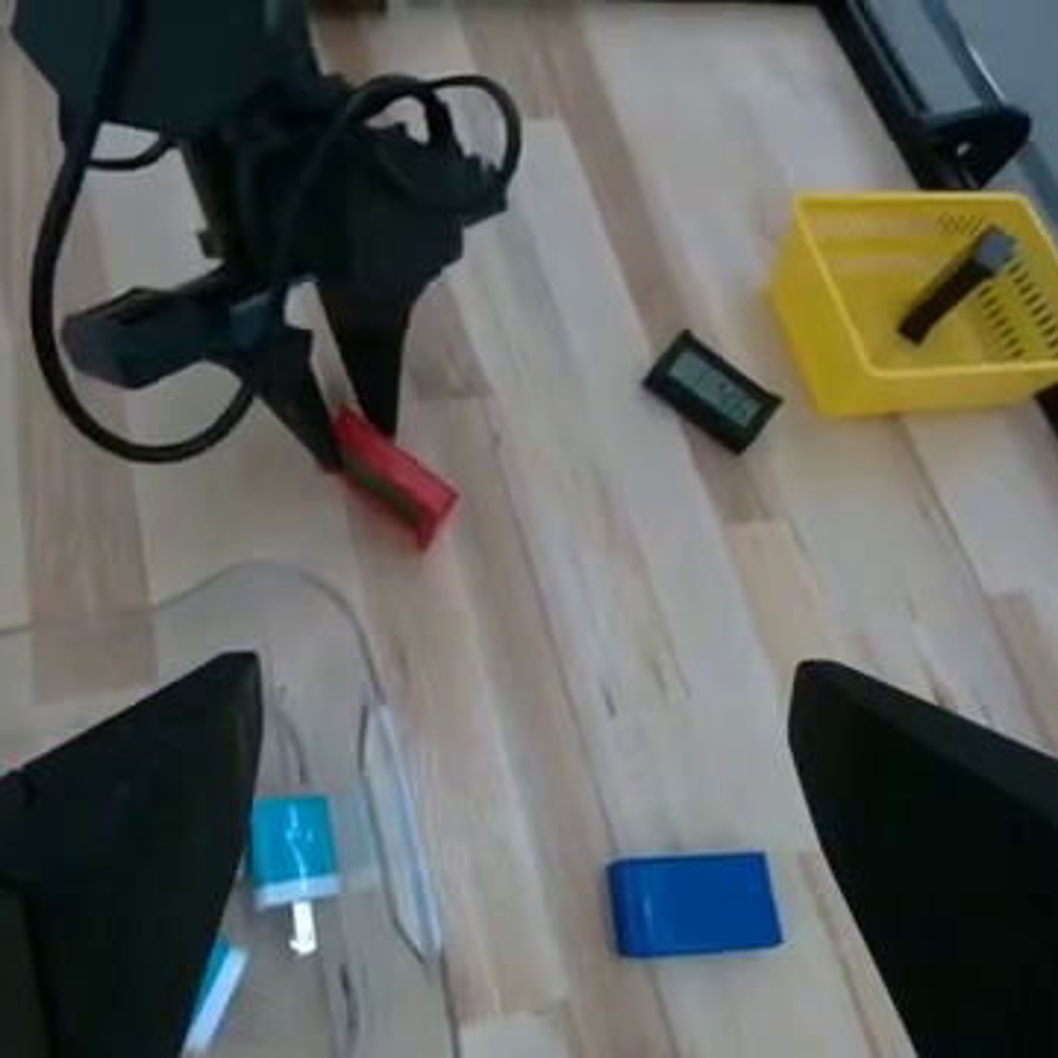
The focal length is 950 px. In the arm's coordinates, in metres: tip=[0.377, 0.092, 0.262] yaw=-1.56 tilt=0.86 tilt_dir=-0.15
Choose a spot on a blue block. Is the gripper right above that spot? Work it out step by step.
Blue block: at (692, 900)
Where the gripper would land: (331, 926)
Offset right in the image ~ 0.136 m
Offset up in the image ~ 0.011 m
Image right, in the arm's axes = (cos(yaw), sin(yaw)) = (cos(-1.56), sin(-1.56)) = (0.011, -1.000)
Image up, in the arm's axes = (-sin(yaw), cos(yaw)) = (1.000, 0.011)
Move = offset right * image right + offset up * image up = 0.136 * (0.011, -1.000) + 0.011 * (1.000, 0.011) = (0.012, -0.136) m
Goal = tip + move = (0.377, 0.092) + (0.012, -0.136) = (0.389, -0.044) m
Distance to move = sqrt(0.012**2 + (-0.136)**2) = 0.137 m
Lined up (within 0.02 m)? 0.137 >= 0.02, so no
